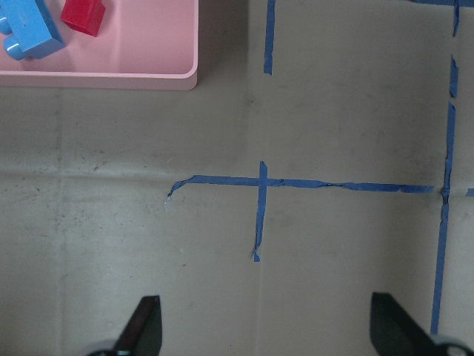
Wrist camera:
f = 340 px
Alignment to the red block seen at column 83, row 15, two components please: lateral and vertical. Left: 7.2 inches and up: 8.3 inches
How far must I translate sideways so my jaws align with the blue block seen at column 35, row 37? Left: 9.3 inches
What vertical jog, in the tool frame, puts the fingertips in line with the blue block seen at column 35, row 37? Up: 7.4 inches
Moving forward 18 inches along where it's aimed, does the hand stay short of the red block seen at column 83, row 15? No
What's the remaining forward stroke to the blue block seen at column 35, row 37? 9.4 inches
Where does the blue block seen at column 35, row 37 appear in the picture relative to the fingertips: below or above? Above
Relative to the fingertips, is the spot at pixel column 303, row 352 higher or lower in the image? Lower
